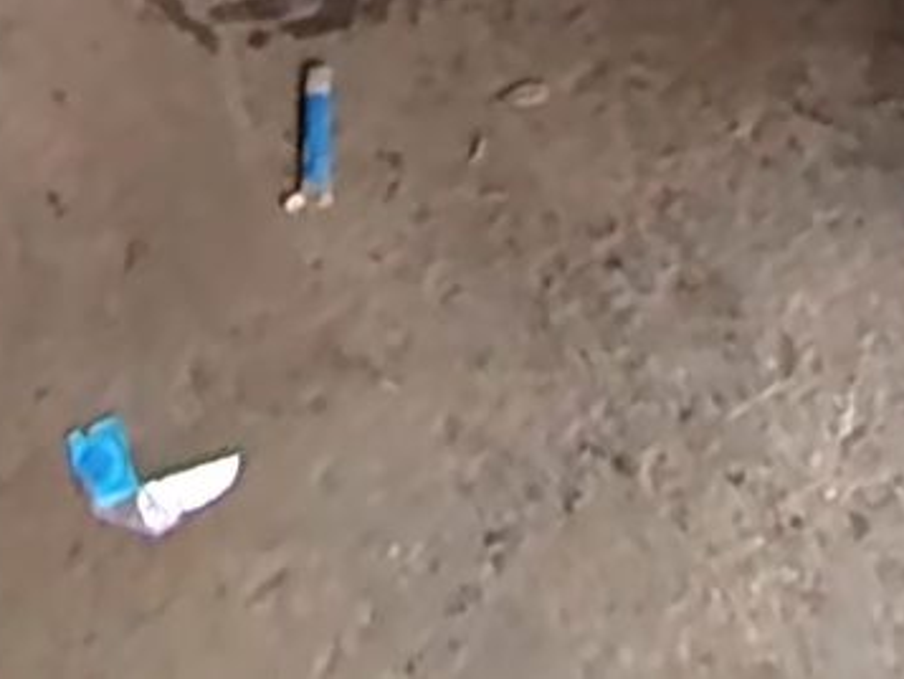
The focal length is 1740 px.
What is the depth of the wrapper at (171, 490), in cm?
48.6
